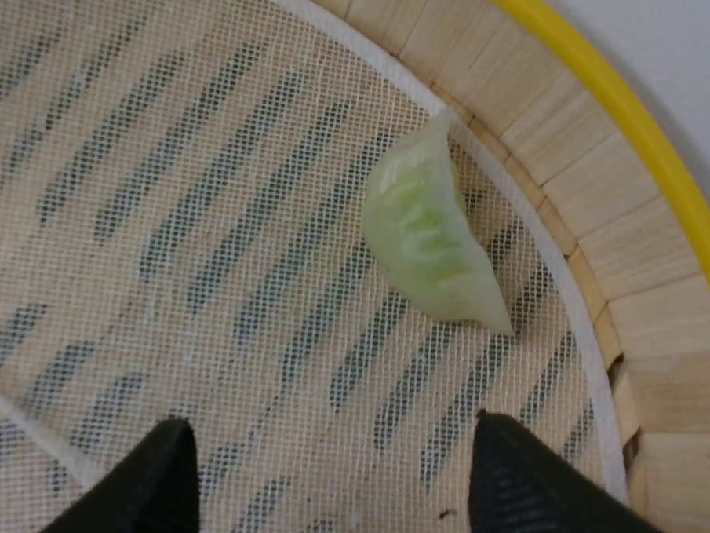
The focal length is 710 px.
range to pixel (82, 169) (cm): 16
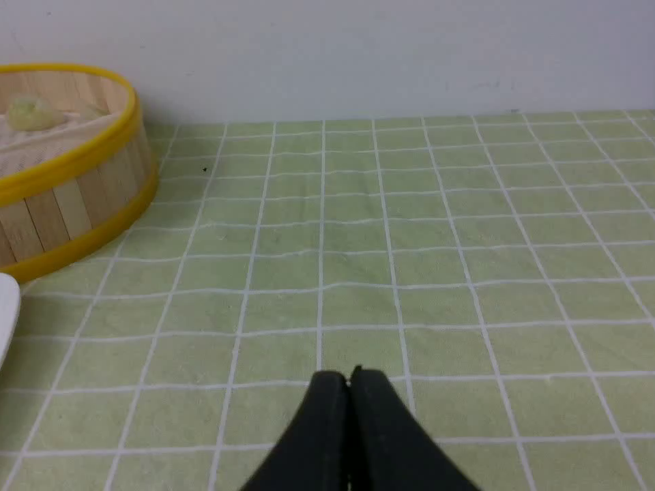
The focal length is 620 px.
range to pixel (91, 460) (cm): 29
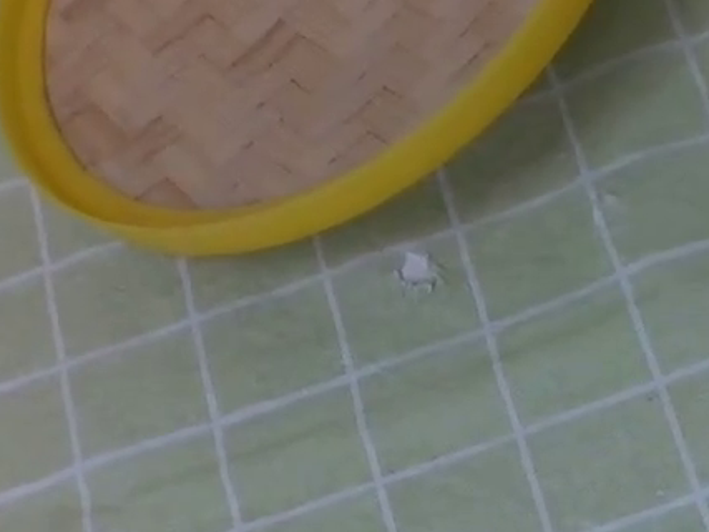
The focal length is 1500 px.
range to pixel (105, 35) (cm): 57
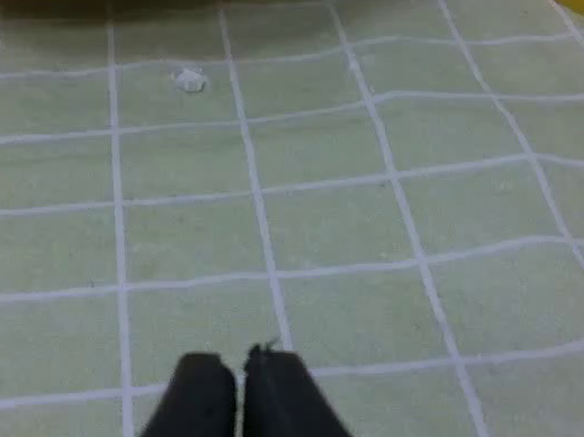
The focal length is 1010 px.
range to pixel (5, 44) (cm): 40
